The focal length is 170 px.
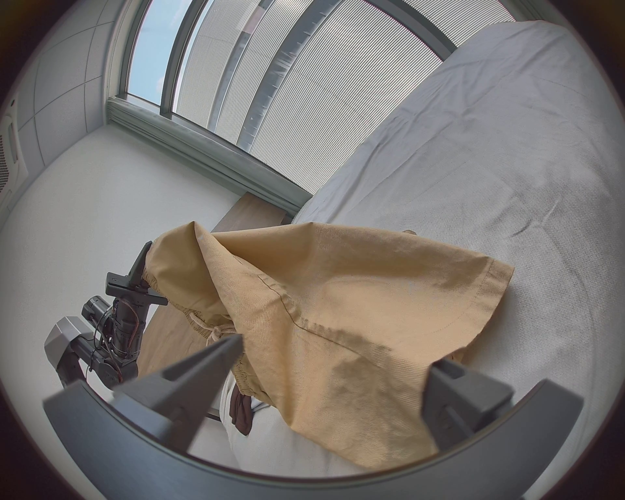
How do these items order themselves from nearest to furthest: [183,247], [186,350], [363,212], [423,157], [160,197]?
1. [183,247]
2. [423,157]
3. [363,212]
4. [186,350]
5. [160,197]

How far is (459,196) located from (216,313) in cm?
35.6

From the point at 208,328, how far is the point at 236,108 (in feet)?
4.801

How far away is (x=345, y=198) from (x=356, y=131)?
2.387 ft

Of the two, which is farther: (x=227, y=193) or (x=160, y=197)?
(x=227, y=193)

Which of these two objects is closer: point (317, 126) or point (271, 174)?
point (317, 126)

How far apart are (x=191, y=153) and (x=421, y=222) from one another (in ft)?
5.337

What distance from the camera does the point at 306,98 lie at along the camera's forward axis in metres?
0.861

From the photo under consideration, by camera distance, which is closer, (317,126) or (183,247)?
(183,247)

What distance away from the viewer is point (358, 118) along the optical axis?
890 mm

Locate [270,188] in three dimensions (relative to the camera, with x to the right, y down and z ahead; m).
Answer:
(-0.330, -0.482, 1.264)

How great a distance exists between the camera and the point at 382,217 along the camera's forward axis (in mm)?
327

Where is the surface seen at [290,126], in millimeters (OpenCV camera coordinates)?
(-148, -866, 1017)

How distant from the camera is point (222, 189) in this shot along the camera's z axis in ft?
4.362

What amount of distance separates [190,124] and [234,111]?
0.492 metres

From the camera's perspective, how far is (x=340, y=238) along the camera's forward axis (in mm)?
187

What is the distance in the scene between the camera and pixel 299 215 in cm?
121.9

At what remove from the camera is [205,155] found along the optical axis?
3.571 ft

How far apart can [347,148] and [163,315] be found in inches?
59.05

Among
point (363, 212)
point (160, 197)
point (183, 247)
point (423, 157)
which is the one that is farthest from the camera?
point (160, 197)

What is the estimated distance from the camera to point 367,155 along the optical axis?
64.3 cm

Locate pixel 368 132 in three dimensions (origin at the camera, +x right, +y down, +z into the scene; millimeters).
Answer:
(374, -770, 938)

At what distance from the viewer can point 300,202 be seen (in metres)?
1.331
